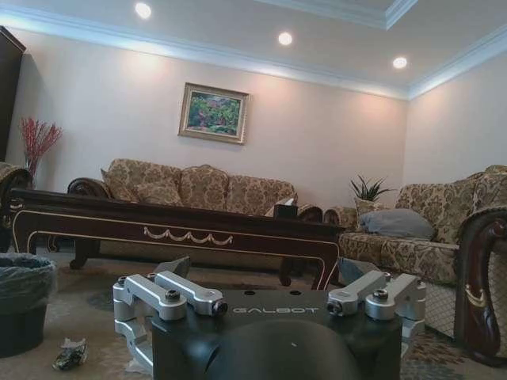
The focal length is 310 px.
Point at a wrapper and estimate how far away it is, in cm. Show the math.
Position in the image: (70, 354)
Edges: (62, 350), (85, 360)
Apparent span = √((85 - 62)² + (360 - 350)²) = 25 px
Physical span ≈ 7.5 cm
Depth = focal length × physical span / apparent span = 310 × 7.5 / 25 = 93.0 cm
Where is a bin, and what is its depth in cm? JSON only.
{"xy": [22, 305], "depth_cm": 90.4}
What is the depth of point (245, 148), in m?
3.620
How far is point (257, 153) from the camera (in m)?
3.638
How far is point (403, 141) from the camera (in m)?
3.963
